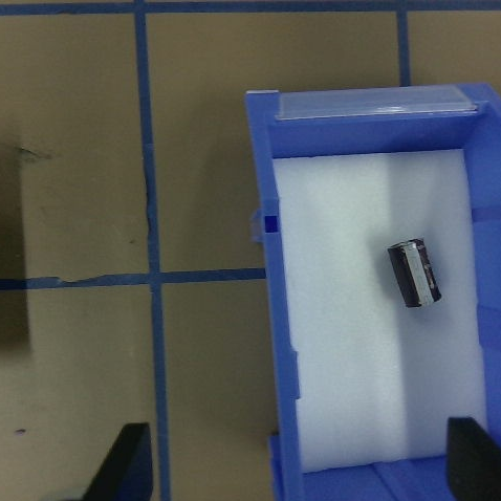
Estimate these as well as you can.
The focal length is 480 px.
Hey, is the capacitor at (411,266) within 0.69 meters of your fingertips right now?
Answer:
Yes.
